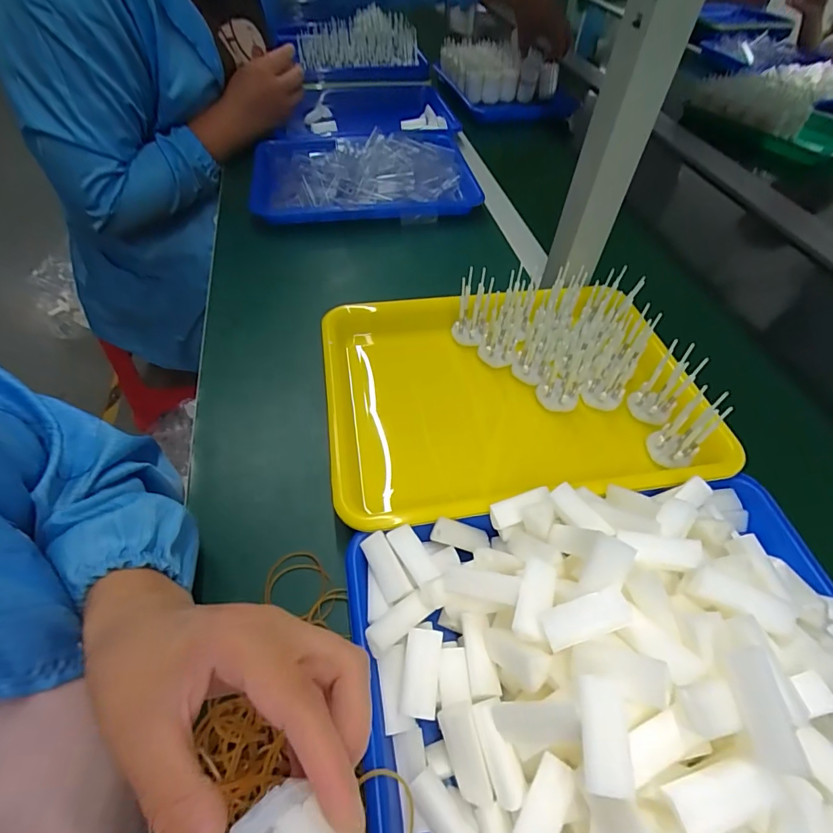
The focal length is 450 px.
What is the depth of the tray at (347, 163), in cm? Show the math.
Endpoints: (248, 200), (480, 188)
True span ≈ 35.2 cm
Span in the image = √((480 - 248)² + (200 - 188)²) = 232 px
Distance = focal length × true span / span in the image = 450 × 35.2 / 232 = 68.3 cm
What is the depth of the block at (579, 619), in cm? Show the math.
Endpoints: (544, 633), (628, 603)
True span ≈ 4.7 cm
Span in the image = √((628 - 544)² + (633 - 603)²) = 89 px
Distance = focal length × true span / span in the image = 450 × 4.7 / 89 = 23.8 cm
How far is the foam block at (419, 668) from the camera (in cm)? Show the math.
Endpoints: (424, 629), (416, 719)
True span ≈ 5.3 cm
Span in the image = √((424 - 416)² + (719 - 629)²) = 90 px
Distance = focal length × true span / span in the image = 450 × 5.3 / 90 = 26.5 cm
